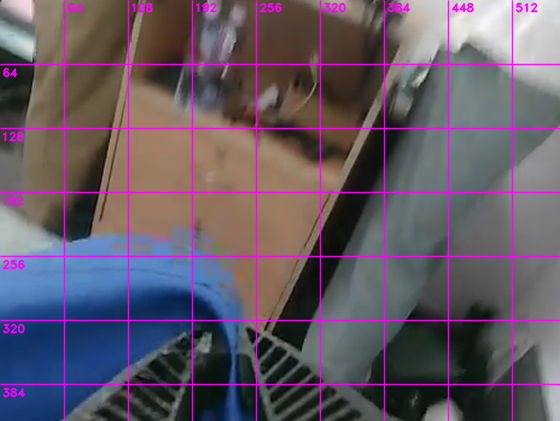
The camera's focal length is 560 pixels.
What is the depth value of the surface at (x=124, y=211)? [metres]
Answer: The depth is 1.34 m.
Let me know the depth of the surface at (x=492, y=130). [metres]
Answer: Depth: 0.89 m.
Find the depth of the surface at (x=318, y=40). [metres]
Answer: Its depth is about 1.19 m.
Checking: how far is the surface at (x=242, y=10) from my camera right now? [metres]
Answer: It's roughly 1.20 m from the lens.
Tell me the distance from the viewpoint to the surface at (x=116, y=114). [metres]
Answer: I'd say 1.23 m.
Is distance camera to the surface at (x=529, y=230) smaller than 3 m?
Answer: Yes
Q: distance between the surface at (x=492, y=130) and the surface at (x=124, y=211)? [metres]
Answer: Best guess: 0.84 m.
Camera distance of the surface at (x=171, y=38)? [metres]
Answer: I'd say 1.27 m.
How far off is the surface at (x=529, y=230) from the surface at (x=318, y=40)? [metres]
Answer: ~0.70 m
